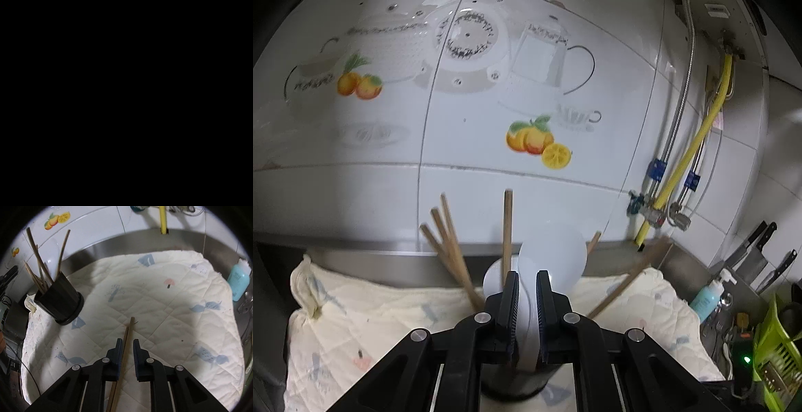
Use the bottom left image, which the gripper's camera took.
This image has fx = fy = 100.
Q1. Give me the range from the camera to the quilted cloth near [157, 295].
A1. 0.201 m

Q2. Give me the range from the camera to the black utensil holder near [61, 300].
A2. 0.181 m

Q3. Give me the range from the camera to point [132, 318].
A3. 0.186 m

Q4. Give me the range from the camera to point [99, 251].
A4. 0.238 m

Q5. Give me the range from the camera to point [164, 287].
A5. 0.207 m

